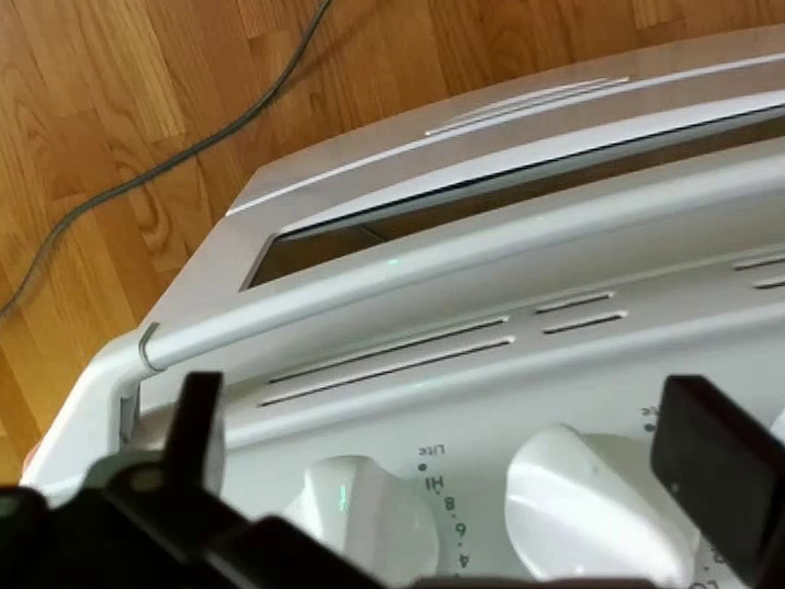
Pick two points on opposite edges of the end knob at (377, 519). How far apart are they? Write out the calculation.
True size ≈ 4.7 cm
Opposite edges: (305, 471), (440, 562)
Size in the image = √((440 − 305)² + (562 − 471)²) = 163 px
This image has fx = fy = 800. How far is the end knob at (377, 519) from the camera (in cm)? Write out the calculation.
Distance = focal length × true size / size in the image = 800 × 4.7 / 163 = 23.1 cm
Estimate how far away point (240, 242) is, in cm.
64.7
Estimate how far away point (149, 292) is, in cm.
120.6
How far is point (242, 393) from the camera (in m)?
0.367
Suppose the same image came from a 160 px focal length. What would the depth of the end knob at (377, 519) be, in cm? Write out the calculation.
Distance = focal length × true size / size in the image = 160 × 4.7 / 163 = 4.6 cm
